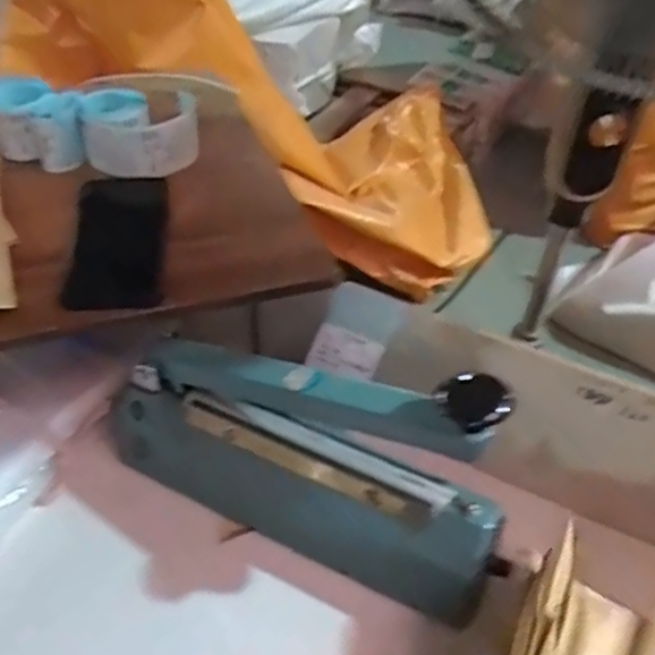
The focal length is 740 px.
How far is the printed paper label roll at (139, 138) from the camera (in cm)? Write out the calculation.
Edges: (81, 132), (198, 132)
True span ≈ 11.0 cm
Span in the image = 198 - 81 = 117 px
Depth = focal length × true span / span in the image = 740 × 11.0 / 117 = 69.6 cm
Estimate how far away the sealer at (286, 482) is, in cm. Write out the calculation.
Edges: (122, 386), (503, 573)
True span ≈ 31.3 cm
Span in the image = √((503 - 122)² + (573 - 386)²) = 424 px
Depth = focal length × true span / span in the image = 740 × 31.3 / 424 = 54.6 cm
